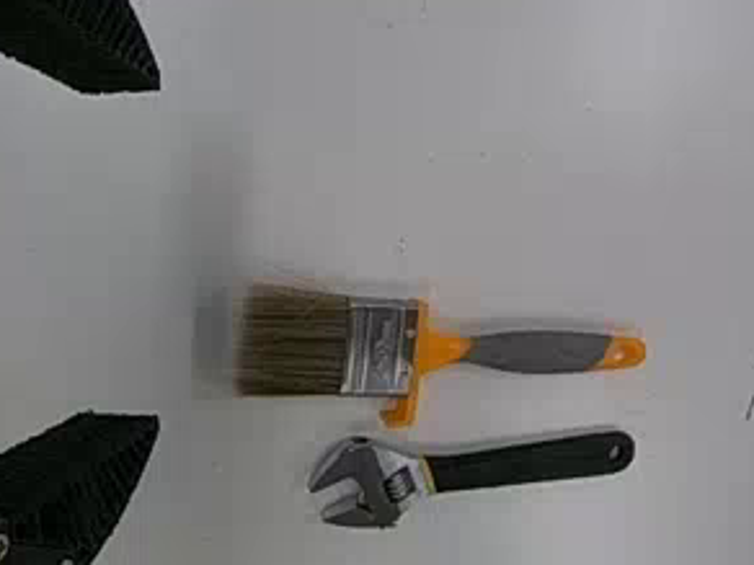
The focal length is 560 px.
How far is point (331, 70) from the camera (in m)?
0.264
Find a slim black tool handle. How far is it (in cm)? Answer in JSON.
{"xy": [582, 455], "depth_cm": 31.9}
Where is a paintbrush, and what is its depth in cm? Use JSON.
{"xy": [331, 344], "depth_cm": 26.6}
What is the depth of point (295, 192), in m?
0.267
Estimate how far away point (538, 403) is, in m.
0.317
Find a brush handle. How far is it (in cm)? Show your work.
Position in the image: (525, 352)
Endpoints: (553, 331), (553, 372)
Apparent span = 372 − 331 = 41 px
Actual span ≈ 2.2 cm
Depth = focal length × actual span ÷ apparent span = 560 × 2.2 ÷ 41 = 30.0 cm
